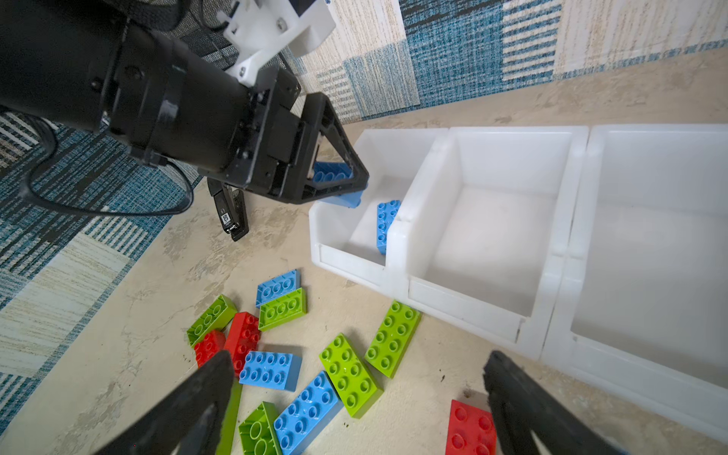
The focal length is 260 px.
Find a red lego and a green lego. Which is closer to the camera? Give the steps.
Red lego: at (471, 430), depth ≈ 18.5 cm
Green lego: at (360, 391), depth ≈ 22.5 cm
Comparison: 18.5 < 22.5
Answer: red lego
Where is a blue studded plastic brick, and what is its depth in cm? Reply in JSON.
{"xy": [299, 424], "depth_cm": 23.2}
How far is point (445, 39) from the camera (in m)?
0.411
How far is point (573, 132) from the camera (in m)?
0.219
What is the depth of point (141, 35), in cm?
11.6
